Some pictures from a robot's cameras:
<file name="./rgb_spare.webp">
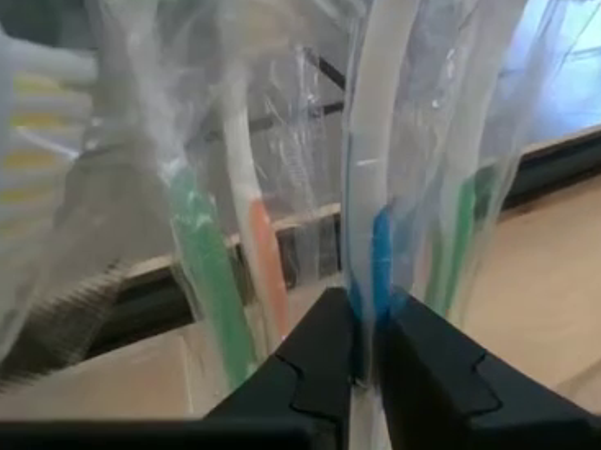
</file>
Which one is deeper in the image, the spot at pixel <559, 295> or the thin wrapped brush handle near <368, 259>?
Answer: spot at pixel <559, 295>
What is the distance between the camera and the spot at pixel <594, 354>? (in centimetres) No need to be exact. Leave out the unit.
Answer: 23
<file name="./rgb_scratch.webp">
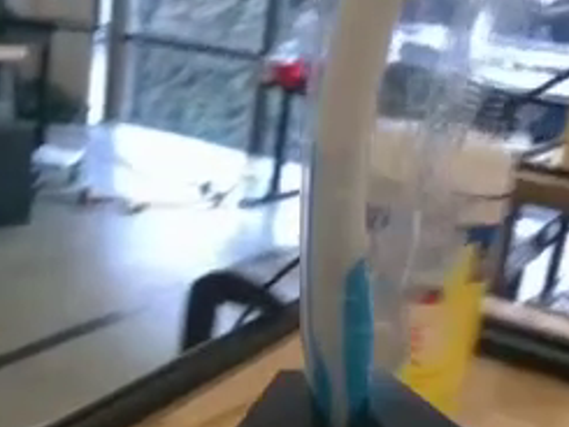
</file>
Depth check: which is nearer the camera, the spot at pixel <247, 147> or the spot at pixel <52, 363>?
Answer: spot at pixel <52, 363>
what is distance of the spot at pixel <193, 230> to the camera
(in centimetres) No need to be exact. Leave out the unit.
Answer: 431
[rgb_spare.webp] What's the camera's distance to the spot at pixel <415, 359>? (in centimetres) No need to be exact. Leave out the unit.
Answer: 7
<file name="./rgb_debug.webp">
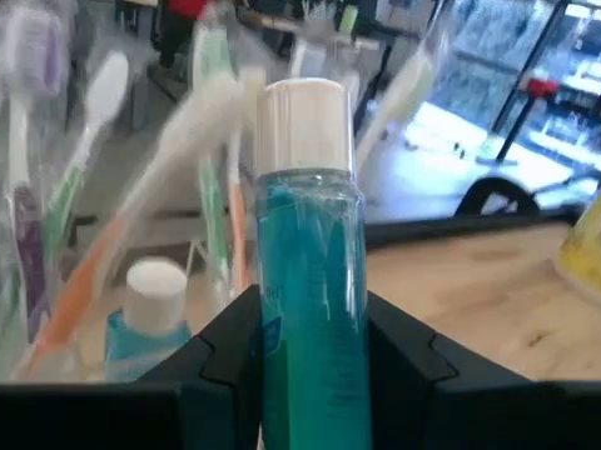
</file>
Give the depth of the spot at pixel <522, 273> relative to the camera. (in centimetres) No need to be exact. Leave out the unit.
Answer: 47
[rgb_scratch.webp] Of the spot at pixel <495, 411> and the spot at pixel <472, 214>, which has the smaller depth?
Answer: spot at pixel <472, 214>
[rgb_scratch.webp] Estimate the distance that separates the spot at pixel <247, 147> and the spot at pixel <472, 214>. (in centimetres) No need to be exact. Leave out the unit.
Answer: 479
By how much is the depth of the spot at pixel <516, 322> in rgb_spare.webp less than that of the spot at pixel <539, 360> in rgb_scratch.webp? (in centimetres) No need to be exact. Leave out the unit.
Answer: 45
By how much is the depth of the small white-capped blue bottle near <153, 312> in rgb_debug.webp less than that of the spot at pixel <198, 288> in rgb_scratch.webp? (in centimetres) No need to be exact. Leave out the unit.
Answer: 55
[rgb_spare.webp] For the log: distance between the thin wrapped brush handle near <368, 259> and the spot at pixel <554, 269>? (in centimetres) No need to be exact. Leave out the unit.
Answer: 21
